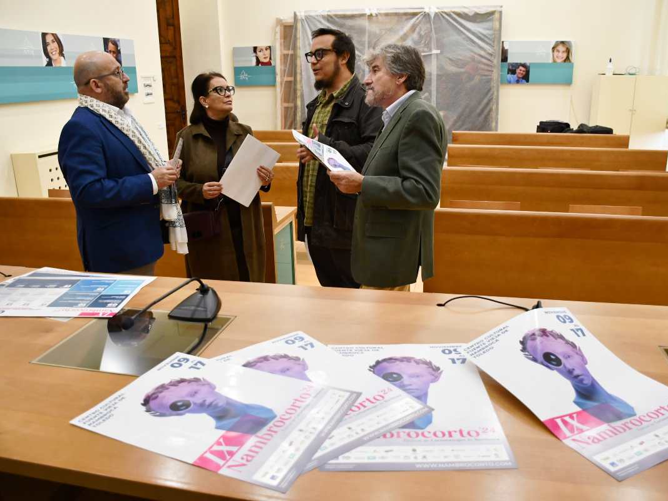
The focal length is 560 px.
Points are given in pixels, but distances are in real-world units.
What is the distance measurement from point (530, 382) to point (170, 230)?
1769 mm

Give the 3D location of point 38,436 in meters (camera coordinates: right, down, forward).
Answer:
(-0.49, 0.31, 0.91)

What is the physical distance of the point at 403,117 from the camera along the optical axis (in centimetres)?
194

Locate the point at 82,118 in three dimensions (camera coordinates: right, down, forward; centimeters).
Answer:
(-92, -48, 204)

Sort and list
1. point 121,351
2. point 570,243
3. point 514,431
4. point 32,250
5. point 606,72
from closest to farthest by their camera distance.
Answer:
point 514,431 → point 121,351 → point 570,243 → point 32,250 → point 606,72

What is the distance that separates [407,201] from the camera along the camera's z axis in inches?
74.4

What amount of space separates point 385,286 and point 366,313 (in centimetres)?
70

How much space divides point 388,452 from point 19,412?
65cm

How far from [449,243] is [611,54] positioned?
7149 mm

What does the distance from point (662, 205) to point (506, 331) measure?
308 cm

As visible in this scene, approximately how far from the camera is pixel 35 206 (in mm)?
2983

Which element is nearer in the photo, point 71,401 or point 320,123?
point 71,401

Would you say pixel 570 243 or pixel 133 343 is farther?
pixel 570 243

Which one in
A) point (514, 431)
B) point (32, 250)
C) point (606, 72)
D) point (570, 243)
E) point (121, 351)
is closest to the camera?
point (514, 431)

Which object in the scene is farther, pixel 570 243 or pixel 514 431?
pixel 570 243

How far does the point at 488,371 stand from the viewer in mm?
1046

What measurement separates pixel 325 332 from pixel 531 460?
557 mm

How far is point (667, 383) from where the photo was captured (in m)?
1.05

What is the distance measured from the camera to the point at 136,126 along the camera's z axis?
7.30 feet

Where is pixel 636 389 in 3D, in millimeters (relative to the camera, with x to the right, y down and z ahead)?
(551, 254, 1013)

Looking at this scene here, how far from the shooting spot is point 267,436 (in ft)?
2.90

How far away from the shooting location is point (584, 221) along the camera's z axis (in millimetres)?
2365

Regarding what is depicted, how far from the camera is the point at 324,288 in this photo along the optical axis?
5.22ft
